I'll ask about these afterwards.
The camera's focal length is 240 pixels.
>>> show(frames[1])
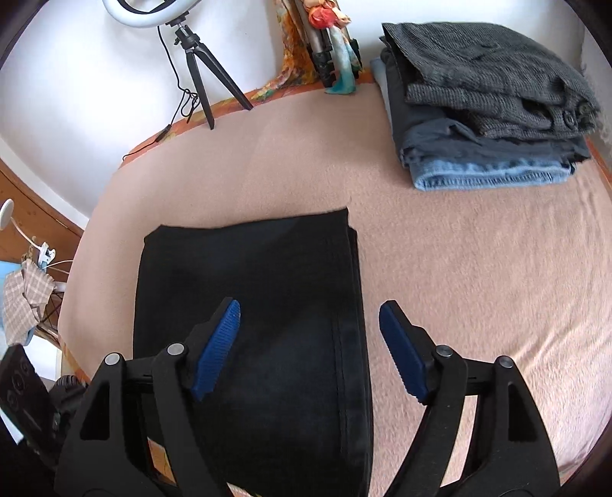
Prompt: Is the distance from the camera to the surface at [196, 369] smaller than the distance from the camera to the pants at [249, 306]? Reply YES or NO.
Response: YES

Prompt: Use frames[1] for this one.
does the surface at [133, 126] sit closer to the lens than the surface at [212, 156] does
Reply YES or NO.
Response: NO

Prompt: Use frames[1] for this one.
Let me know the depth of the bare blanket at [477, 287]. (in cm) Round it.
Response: Roughly 14 cm.

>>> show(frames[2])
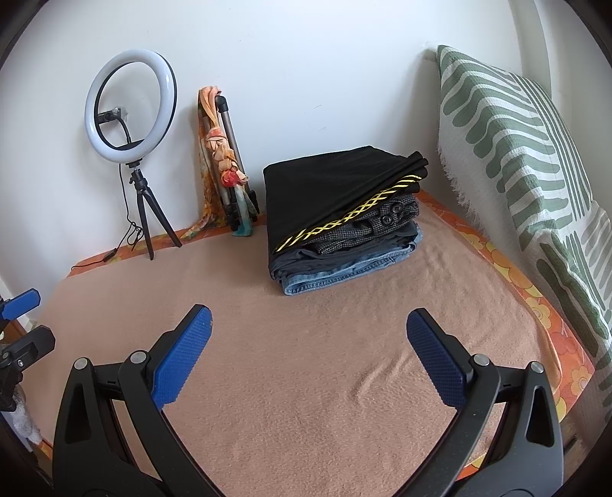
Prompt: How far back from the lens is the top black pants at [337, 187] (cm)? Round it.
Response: Looks like 33 cm.

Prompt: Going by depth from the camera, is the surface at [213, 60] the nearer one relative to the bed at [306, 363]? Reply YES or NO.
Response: NO

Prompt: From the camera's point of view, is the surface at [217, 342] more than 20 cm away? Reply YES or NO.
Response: YES

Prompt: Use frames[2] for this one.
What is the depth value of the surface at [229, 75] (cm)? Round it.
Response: It's 41 cm away.

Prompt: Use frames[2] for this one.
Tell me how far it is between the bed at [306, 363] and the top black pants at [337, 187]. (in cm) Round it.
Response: Estimated: 24 cm.

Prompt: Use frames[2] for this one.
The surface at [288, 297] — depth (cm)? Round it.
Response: It's 34 cm away.

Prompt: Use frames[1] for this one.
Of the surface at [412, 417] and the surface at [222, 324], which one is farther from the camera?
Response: The surface at [412, 417] is the more distant one.

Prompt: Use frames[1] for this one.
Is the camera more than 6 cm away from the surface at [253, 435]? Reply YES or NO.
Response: YES

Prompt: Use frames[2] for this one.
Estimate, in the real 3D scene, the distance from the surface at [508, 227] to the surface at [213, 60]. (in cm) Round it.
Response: Around 76 cm.

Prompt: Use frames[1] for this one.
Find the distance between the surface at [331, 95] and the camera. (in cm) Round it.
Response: I'd say 32 cm.

